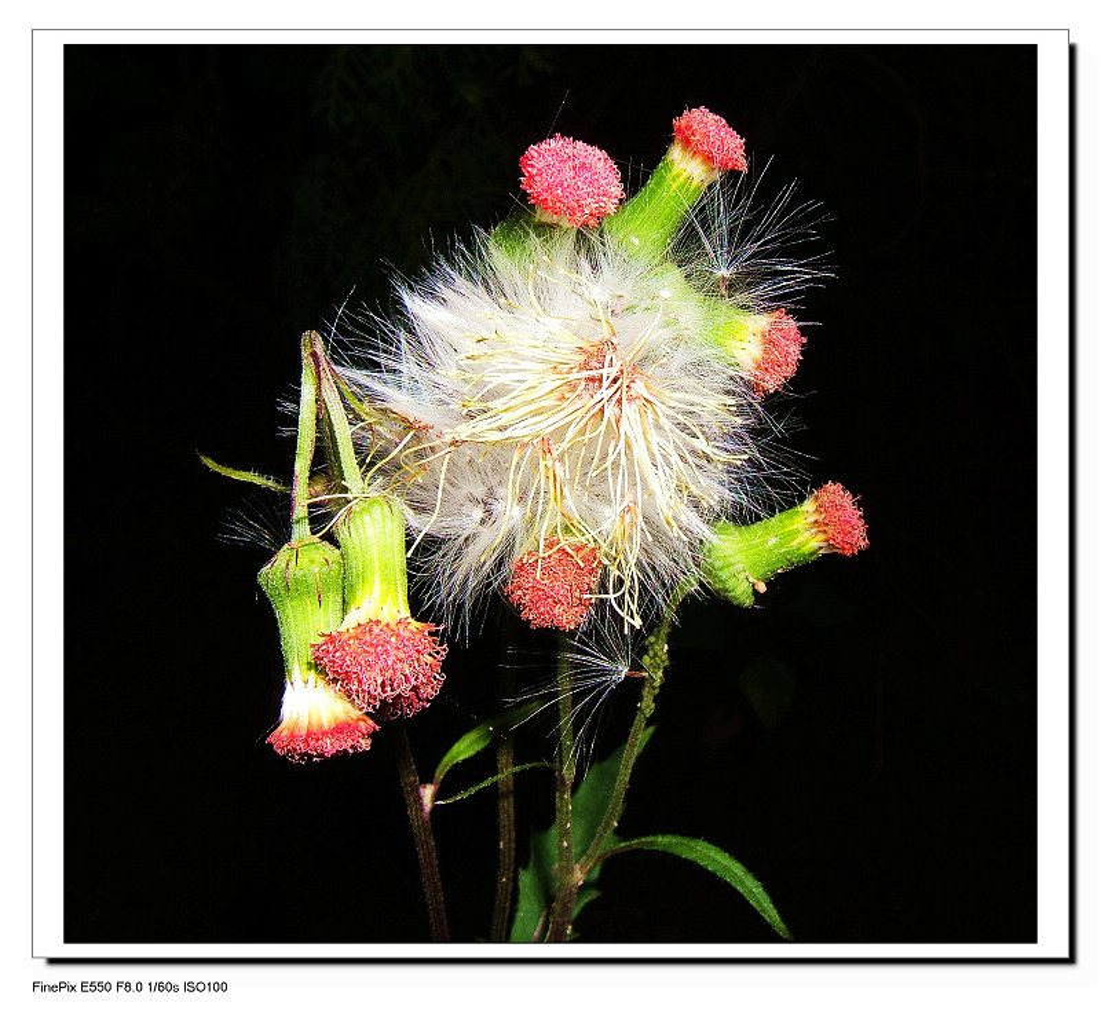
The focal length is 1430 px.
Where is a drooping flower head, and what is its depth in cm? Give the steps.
Position in the image: (379, 618)
Edges: (365, 500), (390, 717)
Apparent span = √((390 − 365)² + (717 − 500)²) = 218 px
Real span ≈ 1.5 cm
Distance from the camera = focal length × real span ÷ apparent span = 1430 × 1.5 ÷ 218 = 9.8 cm
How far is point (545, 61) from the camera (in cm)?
13.5
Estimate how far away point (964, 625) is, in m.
0.146
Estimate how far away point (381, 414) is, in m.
0.108
